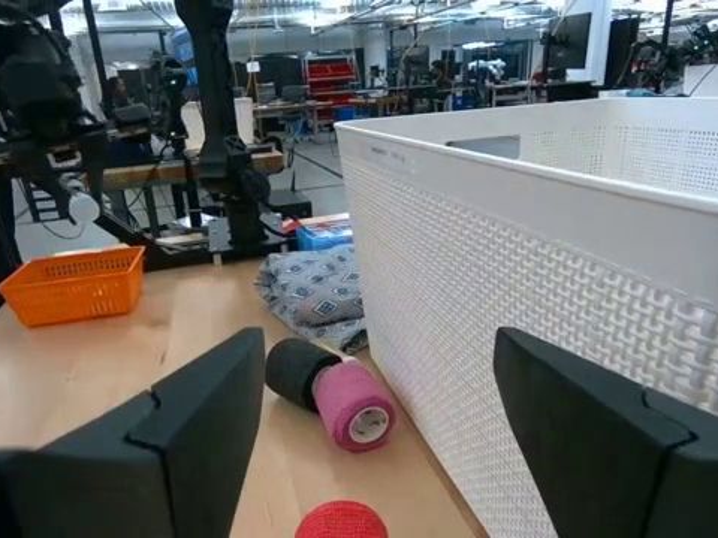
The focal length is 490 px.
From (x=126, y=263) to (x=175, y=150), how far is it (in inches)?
57.22

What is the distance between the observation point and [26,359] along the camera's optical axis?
0.504 m

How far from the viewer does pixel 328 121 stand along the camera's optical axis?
15.068 ft

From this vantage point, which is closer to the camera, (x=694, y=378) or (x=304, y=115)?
(x=694, y=378)

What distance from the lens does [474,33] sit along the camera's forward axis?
4.675m

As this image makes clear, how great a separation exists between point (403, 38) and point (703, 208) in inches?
199.76

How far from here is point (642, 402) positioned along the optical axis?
7.2 cm

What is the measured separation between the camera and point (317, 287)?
510mm

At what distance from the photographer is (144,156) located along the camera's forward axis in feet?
6.457

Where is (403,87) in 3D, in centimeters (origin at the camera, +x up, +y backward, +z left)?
(166.2, -445.1, -39.9)

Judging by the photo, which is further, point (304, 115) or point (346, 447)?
point (304, 115)

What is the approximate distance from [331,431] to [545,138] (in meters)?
0.341

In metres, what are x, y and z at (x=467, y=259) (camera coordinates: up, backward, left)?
(0.005, -0.226, -0.050)

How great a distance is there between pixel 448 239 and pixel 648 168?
1.064 ft

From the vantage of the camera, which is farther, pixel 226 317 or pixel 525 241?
pixel 226 317

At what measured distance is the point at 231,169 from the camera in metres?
0.720

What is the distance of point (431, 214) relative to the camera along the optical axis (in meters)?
0.253

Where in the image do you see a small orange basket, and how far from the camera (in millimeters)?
(75,281), 568 millimeters
